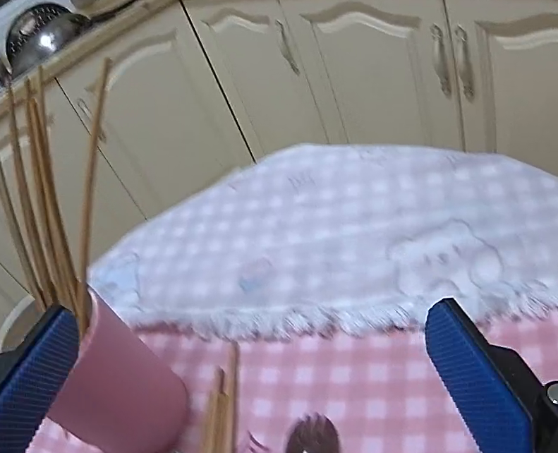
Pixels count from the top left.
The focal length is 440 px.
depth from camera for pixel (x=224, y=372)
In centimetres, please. 29.4 cm
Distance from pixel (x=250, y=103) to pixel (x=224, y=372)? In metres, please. 1.099 m
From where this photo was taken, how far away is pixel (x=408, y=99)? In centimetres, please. 83.6 cm
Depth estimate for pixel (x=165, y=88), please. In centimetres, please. 120.3 cm
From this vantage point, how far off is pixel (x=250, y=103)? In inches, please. 50.6 in
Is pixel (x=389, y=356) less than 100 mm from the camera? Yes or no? no
